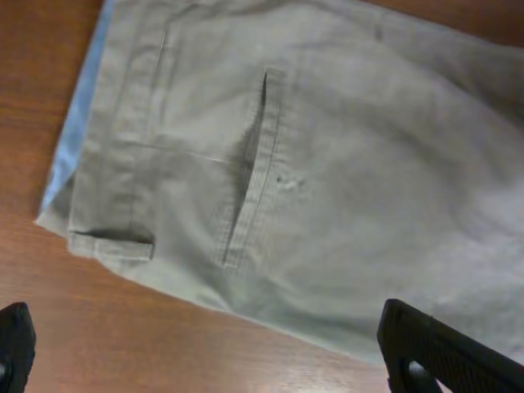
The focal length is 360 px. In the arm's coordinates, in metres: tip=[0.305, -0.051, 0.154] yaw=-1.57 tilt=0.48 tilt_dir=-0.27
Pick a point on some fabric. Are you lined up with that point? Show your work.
Fabric: pixel (314, 178)
Going straight down, the gripper lands at: (176, 243)
Offset right in the image: about 0.103 m
Offset up in the image: about 0.050 m
Image right, in the arm's axes = (cos(yaw), sin(yaw)) = (cos(-1.57), sin(-1.57)) = (0.001, -1.000)
Image up, in the arm's axes = (-sin(yaw), cos(yaw)) = (1.000, 0.001)
Move = offset right * image right + offset up * image up = 0.103 * (0.001, -1.000) + 0.050 * (1.000, 0.001) = (0.050, -0.103) m
New position = tip + move = (0.305, -0.051) + (0.050, -0.103) = (0.355, -0.154) m
Length of the move = sqrt(0.050^2 + (-0.103)^2) = 0.114 m
Lined up (within 0.02 m)? 0.114 >= 0.02, so no
